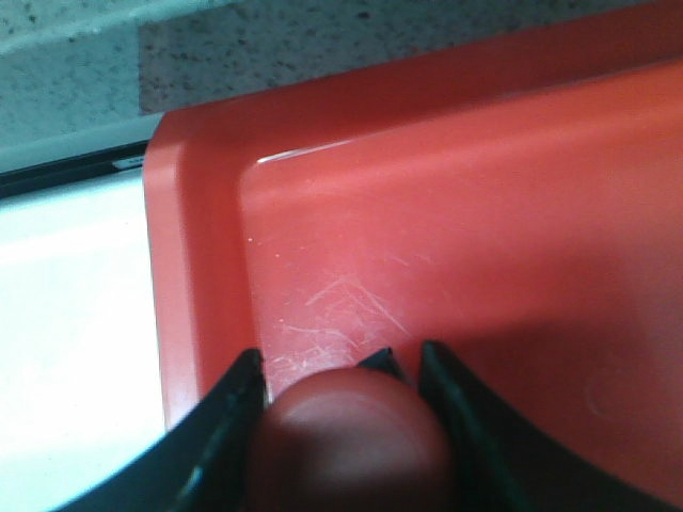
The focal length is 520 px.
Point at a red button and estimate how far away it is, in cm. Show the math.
Position in the image: (347, 437)
Endpoints: (253, 439), (446, 439)
Span in pixels = 446 - 253 = 193 px
True span: about 3.3 cm
Depth = focal length * true span / span in pixels = 520 * 3.3 / 193 = 8.9 cm
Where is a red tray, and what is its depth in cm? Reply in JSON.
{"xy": [479, 213], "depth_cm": 18.9}
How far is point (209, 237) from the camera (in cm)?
18.2
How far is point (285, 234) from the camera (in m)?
0.198
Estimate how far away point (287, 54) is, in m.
0.135
